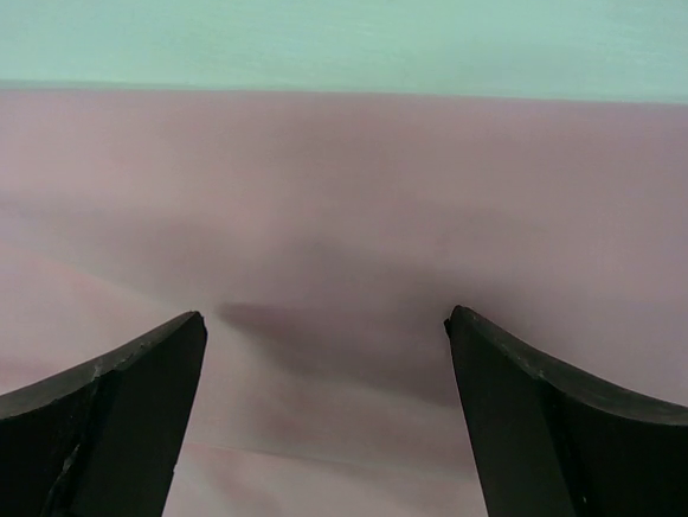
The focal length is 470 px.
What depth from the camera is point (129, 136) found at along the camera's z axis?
0.169 metres

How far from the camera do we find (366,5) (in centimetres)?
14.1

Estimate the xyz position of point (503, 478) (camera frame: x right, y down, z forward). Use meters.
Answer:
(0.035, 0.048, 0.102)

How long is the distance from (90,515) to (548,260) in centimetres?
12.7

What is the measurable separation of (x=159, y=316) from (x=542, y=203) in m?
0.135

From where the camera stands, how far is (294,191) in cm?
15.5

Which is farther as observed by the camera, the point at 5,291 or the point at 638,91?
the point at 5,291

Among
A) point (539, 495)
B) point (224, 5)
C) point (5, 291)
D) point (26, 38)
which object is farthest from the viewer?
point (5, 291)

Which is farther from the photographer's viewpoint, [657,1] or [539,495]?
[657,1]

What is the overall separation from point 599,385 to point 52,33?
0.208 metres

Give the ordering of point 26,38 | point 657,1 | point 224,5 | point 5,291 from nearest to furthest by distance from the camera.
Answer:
point 657,1 < point 224,5 < point 26,38 < point 5,291

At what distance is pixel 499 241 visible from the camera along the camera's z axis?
140mm

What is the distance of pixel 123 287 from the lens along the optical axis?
18.1cm

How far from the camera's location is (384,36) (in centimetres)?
14.1

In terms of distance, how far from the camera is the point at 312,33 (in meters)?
0.146

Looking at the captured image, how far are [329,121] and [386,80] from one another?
0.84 inches

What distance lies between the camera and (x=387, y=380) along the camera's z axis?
0.158 metres

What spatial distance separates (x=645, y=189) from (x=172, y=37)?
15.6 cm

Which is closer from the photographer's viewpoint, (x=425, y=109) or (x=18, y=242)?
(x=425, y=109)

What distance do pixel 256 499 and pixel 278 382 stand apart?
0.051 metres

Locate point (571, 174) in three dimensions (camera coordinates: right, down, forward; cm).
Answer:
(6.4, -2.4, 13.2)

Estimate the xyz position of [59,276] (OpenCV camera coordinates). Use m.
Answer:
(-0.116, 0.007, 0.188)

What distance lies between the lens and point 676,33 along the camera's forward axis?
121mm
